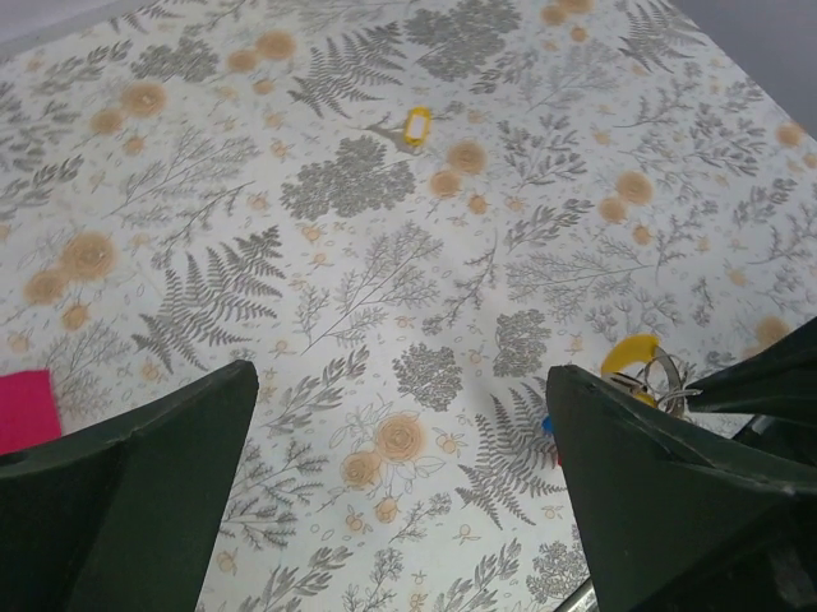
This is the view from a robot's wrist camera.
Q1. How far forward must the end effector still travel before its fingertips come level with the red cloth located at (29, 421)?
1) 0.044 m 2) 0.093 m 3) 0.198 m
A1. 2) 0.093 m

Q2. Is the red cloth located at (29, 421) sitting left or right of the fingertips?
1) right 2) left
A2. 2) left

